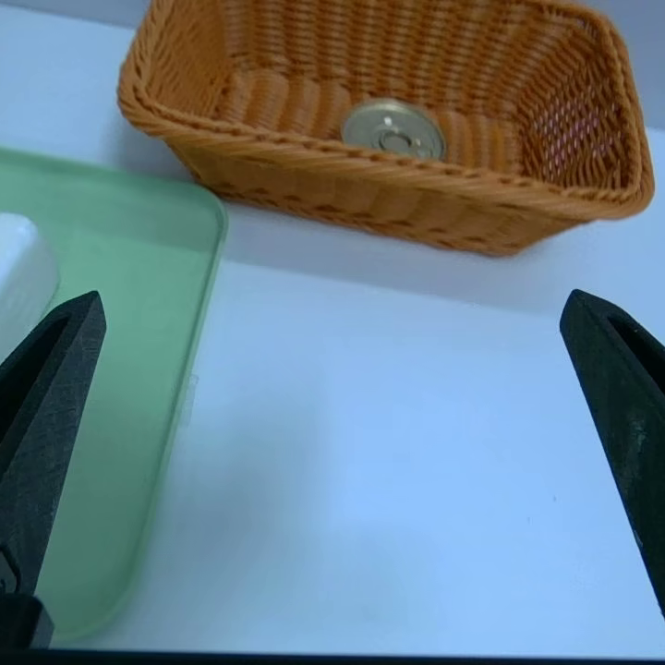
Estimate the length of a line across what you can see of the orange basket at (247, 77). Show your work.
Actual size ≈ 28.0 cm
Edges: (139, 127), (643, 127)
Apparent size = 643 - 139 = 504 px
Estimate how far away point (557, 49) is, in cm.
40.9
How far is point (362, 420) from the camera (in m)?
0.33
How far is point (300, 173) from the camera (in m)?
0.34
